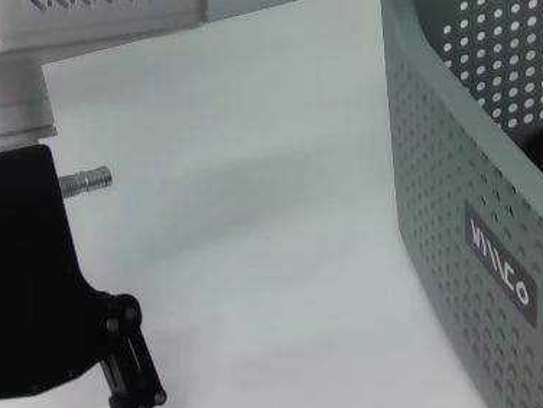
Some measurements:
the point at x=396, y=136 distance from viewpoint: 0.42 metres.
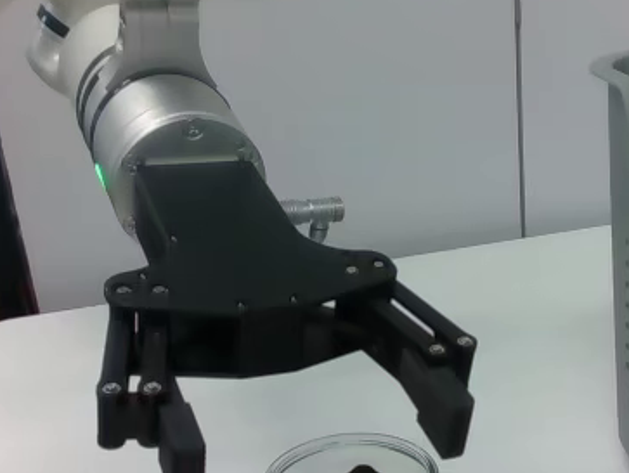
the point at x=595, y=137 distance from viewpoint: 0.81 metres.
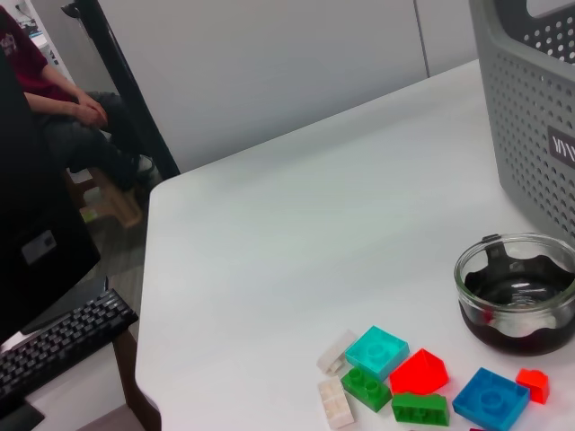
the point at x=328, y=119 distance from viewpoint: 0.76 metres.
